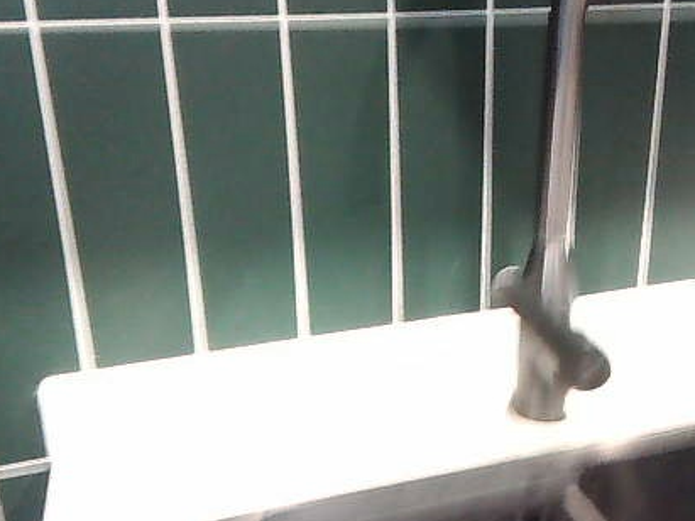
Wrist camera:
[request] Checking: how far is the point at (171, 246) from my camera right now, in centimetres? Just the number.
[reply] 55.6
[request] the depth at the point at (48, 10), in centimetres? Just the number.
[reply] 49.1
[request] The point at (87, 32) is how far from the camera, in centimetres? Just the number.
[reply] 50.1
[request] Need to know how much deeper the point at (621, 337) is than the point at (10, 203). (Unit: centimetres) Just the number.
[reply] 14.7
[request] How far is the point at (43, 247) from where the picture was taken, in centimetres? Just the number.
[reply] 53.4
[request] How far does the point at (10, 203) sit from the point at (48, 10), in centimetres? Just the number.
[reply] 12.5
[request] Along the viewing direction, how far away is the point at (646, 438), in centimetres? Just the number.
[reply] 53.9
